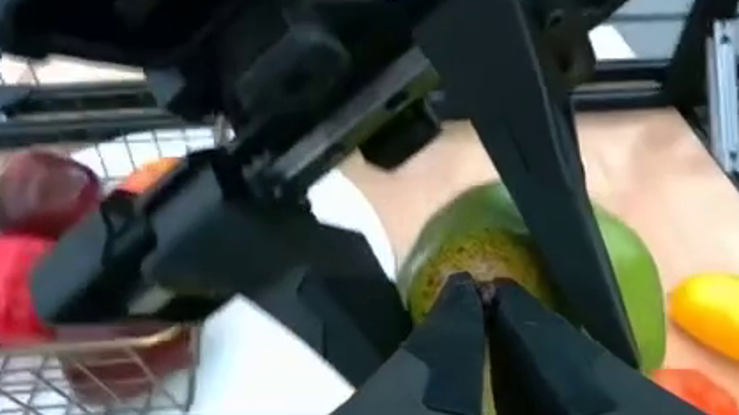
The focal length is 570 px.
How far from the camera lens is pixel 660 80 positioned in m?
0.622

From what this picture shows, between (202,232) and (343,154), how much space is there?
0.039 metres

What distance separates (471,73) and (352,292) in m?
0.058

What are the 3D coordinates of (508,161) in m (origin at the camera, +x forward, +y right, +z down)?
(0.108, 0.027, -0.009)

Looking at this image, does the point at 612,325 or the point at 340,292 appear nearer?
the point at 612,325

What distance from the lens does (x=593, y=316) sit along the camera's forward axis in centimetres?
10.6

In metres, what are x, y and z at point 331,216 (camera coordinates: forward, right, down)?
(0.503, -0.031, 0.008)

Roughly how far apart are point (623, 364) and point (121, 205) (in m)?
0.118

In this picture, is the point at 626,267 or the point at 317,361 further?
the point at 317,361

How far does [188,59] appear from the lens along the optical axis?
125 mm

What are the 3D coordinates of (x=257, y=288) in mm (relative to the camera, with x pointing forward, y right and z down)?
(131, -25, 18)

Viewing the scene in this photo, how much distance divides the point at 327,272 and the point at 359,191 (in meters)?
0.392

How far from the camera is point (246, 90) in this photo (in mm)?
123

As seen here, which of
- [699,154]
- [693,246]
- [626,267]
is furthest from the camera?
[699,154]

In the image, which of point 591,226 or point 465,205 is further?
point 465,205

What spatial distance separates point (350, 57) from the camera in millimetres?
128

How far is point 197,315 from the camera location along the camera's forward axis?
18.5 cm

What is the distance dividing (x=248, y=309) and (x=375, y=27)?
349 millimetres

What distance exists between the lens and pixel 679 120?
597 mm

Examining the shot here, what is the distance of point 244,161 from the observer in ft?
0.461

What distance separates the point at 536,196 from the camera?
107 millimetres

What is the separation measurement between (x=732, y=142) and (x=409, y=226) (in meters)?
0.347

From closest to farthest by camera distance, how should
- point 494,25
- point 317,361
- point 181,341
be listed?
point 494,25 → point 181,341 → point 317,361
